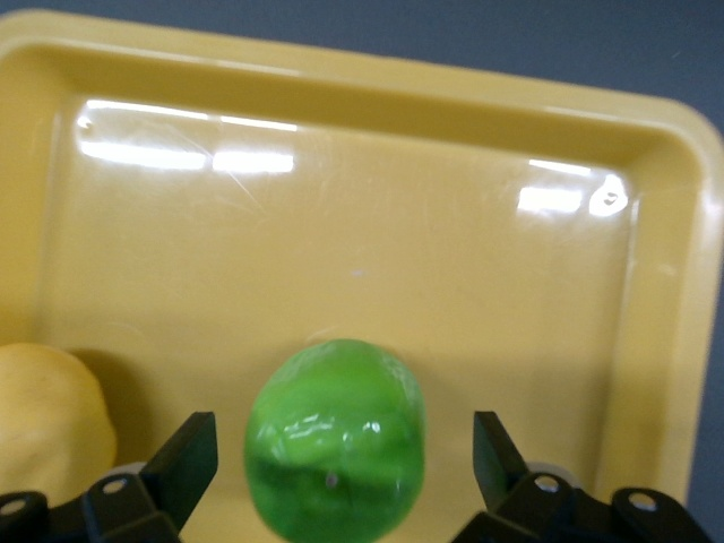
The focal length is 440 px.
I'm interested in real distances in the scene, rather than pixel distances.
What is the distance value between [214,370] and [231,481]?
0.057m

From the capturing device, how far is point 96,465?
0.183m

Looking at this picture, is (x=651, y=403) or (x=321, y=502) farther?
(x=651, y=403)

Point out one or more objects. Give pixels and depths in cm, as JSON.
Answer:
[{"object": "apple", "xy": [334, 439], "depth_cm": 14.6}]

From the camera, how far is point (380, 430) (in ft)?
0.487

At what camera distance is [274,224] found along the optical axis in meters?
0.212

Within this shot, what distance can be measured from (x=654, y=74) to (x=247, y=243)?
0.713 ft

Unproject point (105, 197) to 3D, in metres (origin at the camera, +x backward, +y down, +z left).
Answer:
(-0.210, -0.037, 0.125)

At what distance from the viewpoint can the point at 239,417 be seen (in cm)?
21.6

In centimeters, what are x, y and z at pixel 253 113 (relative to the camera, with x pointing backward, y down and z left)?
(-20.8, -7.6, 5.3)

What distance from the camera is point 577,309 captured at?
0.216 metres

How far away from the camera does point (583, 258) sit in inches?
8.48

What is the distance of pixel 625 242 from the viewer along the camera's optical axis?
0.216 meters

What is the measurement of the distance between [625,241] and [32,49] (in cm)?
28.1

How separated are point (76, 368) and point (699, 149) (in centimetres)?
28.3

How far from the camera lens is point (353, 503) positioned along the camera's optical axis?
146mm

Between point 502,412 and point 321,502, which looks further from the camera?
point 502,412

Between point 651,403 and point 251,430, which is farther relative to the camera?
point 651,403
